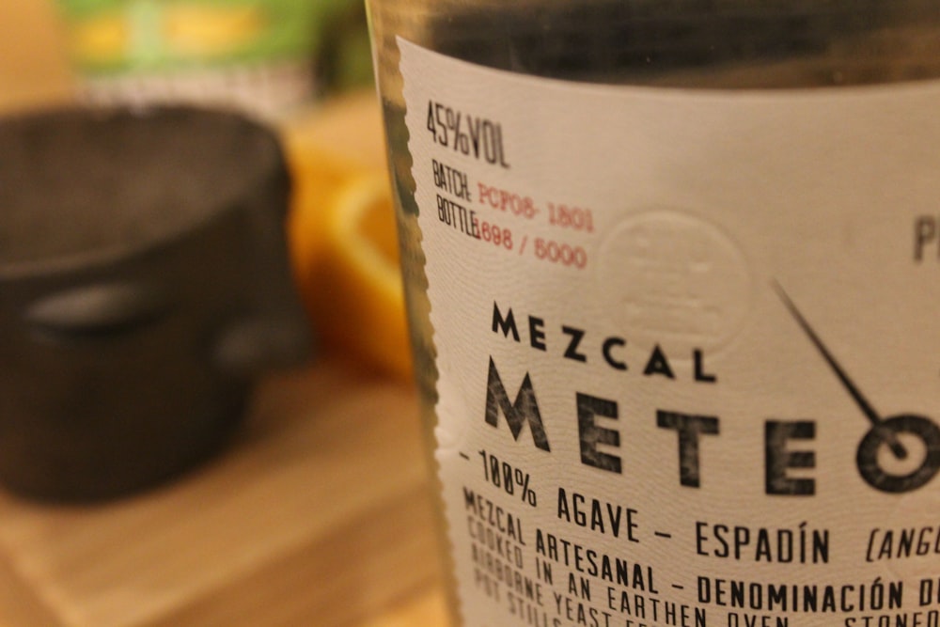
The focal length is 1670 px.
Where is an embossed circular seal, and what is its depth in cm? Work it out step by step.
Pixel: (674, 280)
Opposite edges: (601, 246), (745, 316)
Span in the image = sqrt((745 - 601)^2 + (316 - 246)^2) = 160 px
True span ≈ 1.7 cm
Depth = focal length * true span / span in the image = 1670 * 1.7 / 160 = 17.7 cm
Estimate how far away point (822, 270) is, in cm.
17.2
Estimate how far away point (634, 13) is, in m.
0.199
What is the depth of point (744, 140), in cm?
16.9
